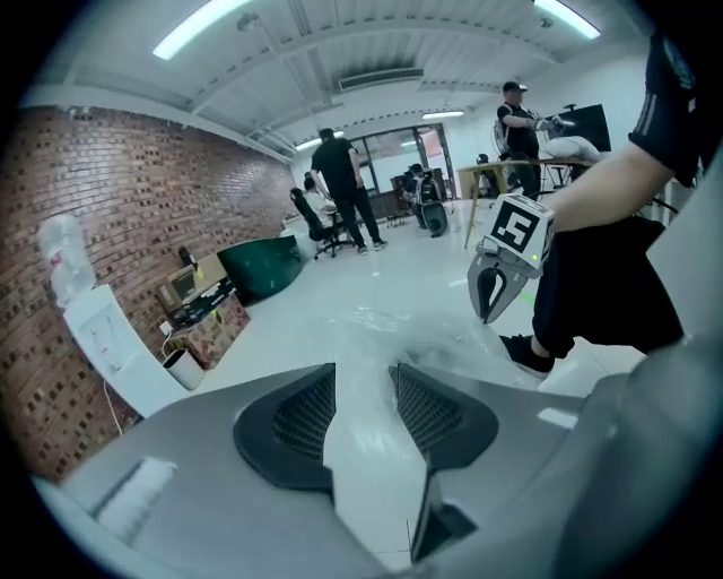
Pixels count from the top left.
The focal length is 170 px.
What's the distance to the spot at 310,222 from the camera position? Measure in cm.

Roughly 242.1 centimeters from the viewpoint.

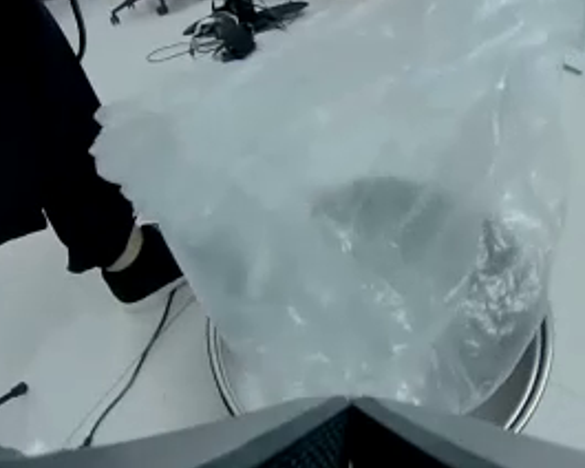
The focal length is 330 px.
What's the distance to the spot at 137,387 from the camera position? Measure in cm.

Roughly 49.9 centimeters from the viewpoint.

